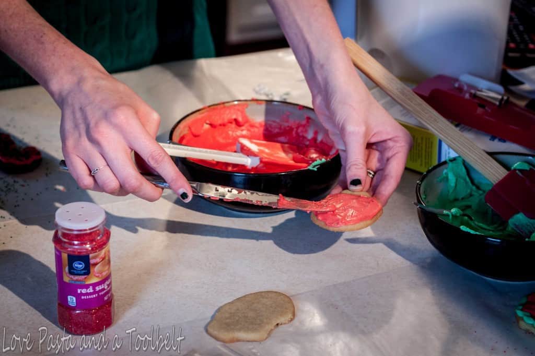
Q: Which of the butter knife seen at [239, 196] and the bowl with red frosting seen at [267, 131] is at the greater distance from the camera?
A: The bowl with red frosting.
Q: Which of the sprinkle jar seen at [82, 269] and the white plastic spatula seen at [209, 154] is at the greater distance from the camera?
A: The white plastic spatula.
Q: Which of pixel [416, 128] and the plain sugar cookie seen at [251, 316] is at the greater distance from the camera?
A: Pixel [416, 128].
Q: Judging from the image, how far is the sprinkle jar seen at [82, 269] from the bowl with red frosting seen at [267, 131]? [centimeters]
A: 29 cm.
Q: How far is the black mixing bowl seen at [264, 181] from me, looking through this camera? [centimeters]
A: 72 cm.
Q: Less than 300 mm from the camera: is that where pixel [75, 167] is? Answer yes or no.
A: No.
